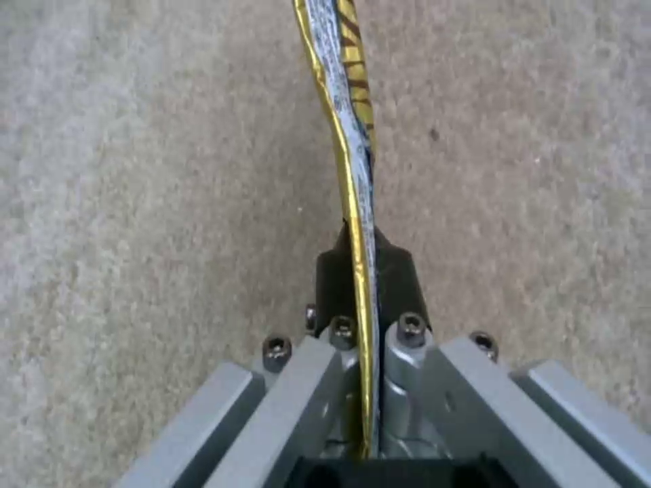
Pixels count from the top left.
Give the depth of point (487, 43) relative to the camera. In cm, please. 18.7 centimeters
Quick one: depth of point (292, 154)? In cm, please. 16.7 centimeters
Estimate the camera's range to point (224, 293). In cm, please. 15.1 centimeters
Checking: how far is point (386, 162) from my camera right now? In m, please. 0.167 meters
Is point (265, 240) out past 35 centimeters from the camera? no
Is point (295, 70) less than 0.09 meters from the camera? no
